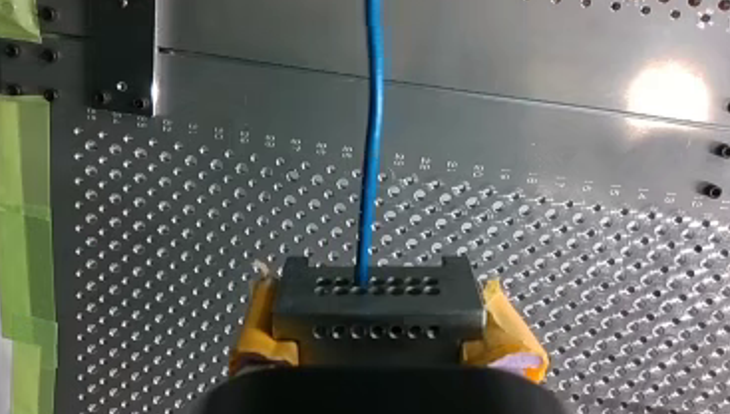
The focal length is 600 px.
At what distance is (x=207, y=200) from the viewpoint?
0.48 metres

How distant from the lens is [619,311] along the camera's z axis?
467mm

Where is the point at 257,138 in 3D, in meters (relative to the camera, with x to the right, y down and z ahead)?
(-0.082, -0.052, 0.459)

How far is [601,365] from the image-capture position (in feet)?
1.58

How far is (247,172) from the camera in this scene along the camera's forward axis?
1.531 ft

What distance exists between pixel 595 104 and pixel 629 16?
0.06 meters

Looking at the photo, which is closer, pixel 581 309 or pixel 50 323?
pixel 581 309

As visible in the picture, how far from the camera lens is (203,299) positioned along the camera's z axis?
500 millimetres

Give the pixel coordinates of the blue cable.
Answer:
(372, 112)

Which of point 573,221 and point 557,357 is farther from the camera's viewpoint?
point 557,357

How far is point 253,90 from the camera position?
1.472 ft

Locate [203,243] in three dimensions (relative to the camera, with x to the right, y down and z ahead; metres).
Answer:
(-0.131, 0.030, 0.486)

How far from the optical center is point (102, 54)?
1.475 feet

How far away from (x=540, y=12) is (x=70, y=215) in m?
0.39

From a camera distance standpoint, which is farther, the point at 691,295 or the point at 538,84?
the point at 691,295

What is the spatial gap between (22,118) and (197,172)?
5.62 inches

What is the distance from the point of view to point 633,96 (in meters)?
0.42

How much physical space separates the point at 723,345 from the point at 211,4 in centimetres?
46.5
